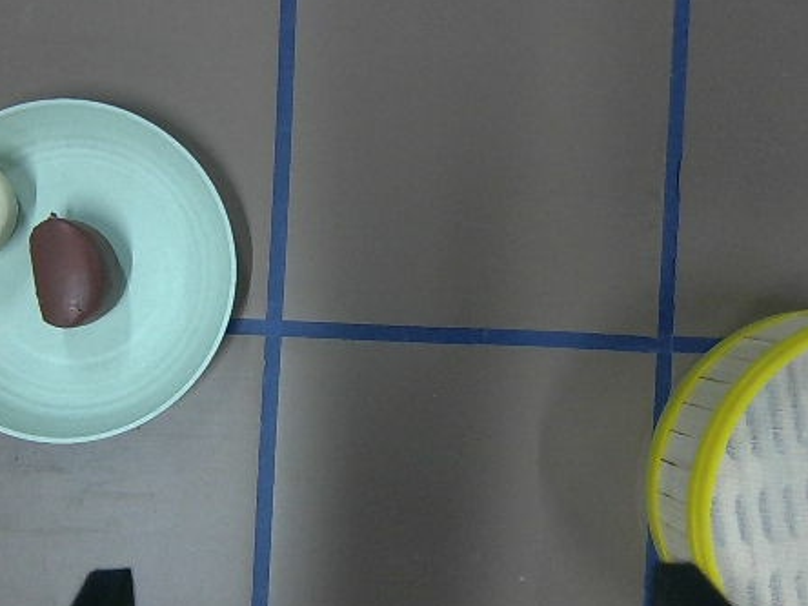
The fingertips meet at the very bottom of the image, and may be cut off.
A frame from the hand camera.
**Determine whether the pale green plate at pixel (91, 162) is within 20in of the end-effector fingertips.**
Yes

